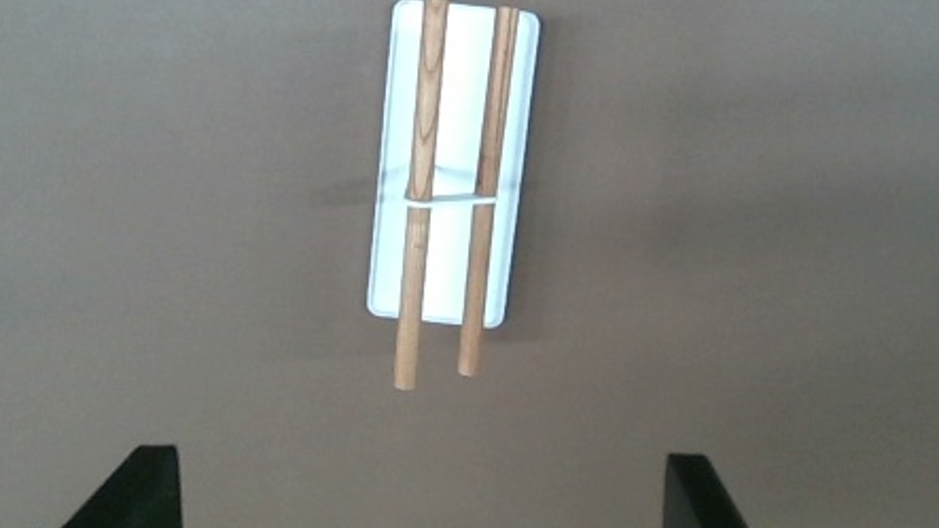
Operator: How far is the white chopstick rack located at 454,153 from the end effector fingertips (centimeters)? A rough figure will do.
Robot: 39 cm.
